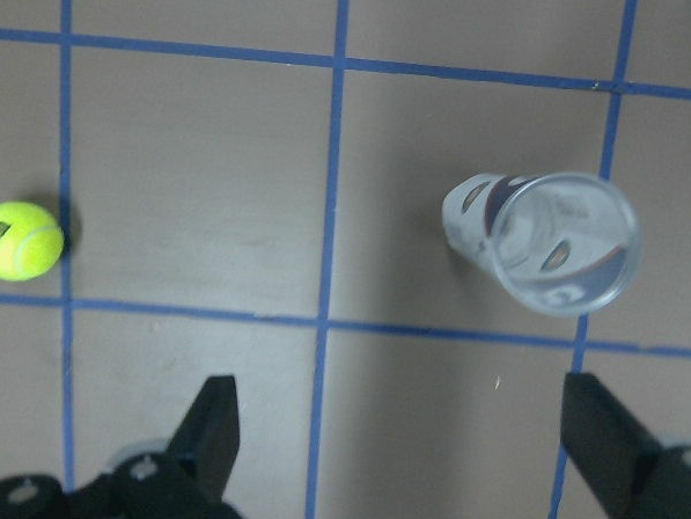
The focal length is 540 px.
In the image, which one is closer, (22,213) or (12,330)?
(22,213)

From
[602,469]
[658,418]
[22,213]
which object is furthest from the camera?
[658,418]

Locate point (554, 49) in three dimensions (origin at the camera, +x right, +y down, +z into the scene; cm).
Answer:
(17.8, -17.9, 45.4)

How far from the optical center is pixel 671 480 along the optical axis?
0.092 metres

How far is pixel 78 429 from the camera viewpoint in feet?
1.731

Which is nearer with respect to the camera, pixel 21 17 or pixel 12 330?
pixel 21 17

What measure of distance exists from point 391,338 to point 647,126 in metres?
0.292

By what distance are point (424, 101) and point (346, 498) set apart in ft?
1.250

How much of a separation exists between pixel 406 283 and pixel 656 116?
10.28 inches

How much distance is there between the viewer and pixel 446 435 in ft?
1.689

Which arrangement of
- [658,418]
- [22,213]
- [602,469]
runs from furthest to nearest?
[658,418], [22,213], [602,469]

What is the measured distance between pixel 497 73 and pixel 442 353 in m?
0.254

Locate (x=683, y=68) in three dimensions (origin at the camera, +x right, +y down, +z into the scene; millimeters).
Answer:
(290, -163, 453)

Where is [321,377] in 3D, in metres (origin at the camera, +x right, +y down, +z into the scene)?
(-0.023, 0.110, 0.509)

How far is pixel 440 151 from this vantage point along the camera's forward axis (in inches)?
18.54

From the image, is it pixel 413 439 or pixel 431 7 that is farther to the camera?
pixel 413 439

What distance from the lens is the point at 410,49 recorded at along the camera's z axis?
45.8 cm

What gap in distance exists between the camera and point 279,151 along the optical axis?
475mm

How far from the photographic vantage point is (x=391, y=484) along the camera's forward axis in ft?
1.726

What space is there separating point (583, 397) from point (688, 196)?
0.431 meters

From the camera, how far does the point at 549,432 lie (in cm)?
51.1

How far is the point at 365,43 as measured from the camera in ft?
1.504

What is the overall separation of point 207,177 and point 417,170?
0.607ft
